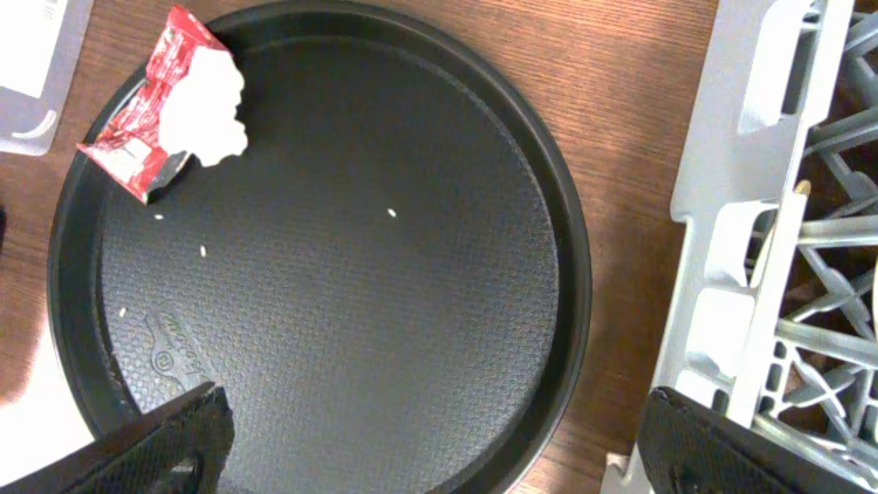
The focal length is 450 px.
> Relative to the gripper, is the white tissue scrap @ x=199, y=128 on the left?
yes
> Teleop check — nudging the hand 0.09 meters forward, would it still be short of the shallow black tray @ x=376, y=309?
yes
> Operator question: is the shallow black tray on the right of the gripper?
no
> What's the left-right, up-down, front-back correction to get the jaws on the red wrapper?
0.210 meters left, then 0.005 meters up, then 0.225 meters forward
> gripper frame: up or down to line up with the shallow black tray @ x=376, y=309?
down
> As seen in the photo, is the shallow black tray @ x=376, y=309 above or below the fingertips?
above
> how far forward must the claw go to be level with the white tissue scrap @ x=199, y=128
0.212 meters
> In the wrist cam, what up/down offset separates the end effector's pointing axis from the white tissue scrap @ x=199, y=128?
0.023 meters up
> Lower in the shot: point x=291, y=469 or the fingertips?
point x=291, y=469
